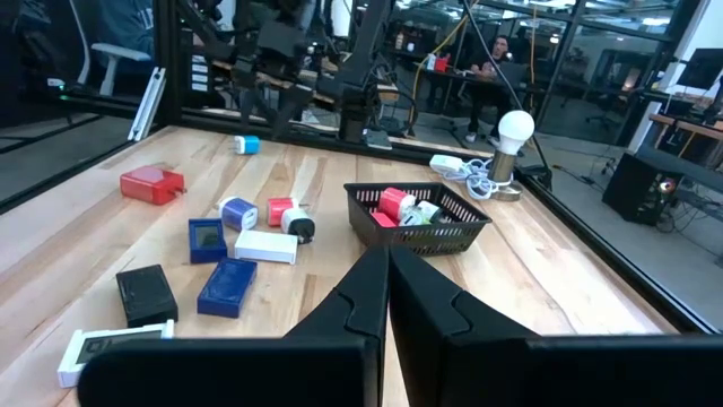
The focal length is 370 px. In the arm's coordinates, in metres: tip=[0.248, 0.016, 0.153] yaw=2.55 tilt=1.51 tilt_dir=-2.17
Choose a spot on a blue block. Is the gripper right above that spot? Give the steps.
Blue block: pixel (229, 282)
Going straight down, the gripper lands: below the picture
Gap right in the picture ≈ -0.107 m
Gap up in the picture ≈ 0.174 m
Picture right, in the arm's axes = (cos(yaw), sin(yaw)) = (cos(2.55), sin(2.55)) = (-0.830, 0.558)
Picture up, in the arm's axes = (-sin(yaw), cos(yaw)) = (-0.558, -0.830)
Move = gap right * picture right + gap up * picture up = -0.107 * (-0.830, 0.558) + 0.174 * (-0.558, -0.830) = (-0.008, -0.204) m
Target = tip + move = (0.248, 0.016) + (-0.008, -0.204) = (0.240, -0.188) m
Length of the move = sqrt((-0.008)^2 + (-0.204)^2) = 0.204 m
Lined up (within 0.02 m)? 0.204 >= 0.02, so no
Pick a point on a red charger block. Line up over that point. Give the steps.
Red charger block: pixel (151, 184)
Going straight down, the gripper lands: below the picture
Gap right in the picture ≈ -0.247 m
Gap up in the picture ≈ 0.317 m
Picture right, in the arm's axes = (cos(yaw), sin(yaw)) = (cos(2.55), sin(2.55)) = (-0.830, 0.558)
Picture up, in the arm's axes = (-sin(yaw), cos(yaw)) = (-0.558, -0.830)
Move = gap right * picture right + gap up * picture up = -0.247 * (-0.830, 0.558) + 0.317 * (-0.558, -0.830) = (0.028, -0.401) m
Target = tip + move = (0.248, 0.016) + (0.028, -0.401) = (0.276, -0.385) m
Length of the move = sqrt(0.028^2 + (-0.401)^2) = 0.402 m
Lined up before moving (within 0.02 m)? 0.402 >= 0.02, so no
